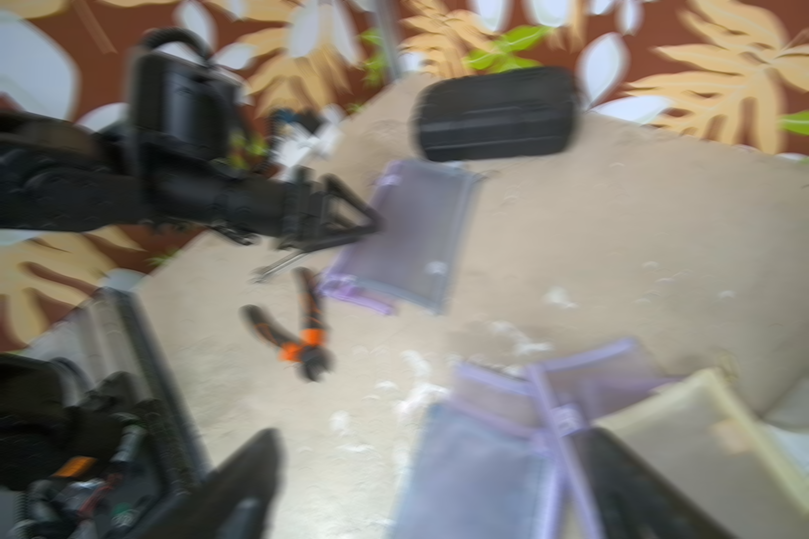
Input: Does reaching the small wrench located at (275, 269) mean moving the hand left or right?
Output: left
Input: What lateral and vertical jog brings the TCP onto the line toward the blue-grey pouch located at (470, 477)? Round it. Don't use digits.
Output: three centimetres right, seventeen centimetres down
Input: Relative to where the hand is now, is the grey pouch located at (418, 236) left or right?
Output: left
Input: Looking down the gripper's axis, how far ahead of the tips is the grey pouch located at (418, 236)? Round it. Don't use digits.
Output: thirty-five centimetres
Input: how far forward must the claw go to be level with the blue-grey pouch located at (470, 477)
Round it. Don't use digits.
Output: ten centimetres
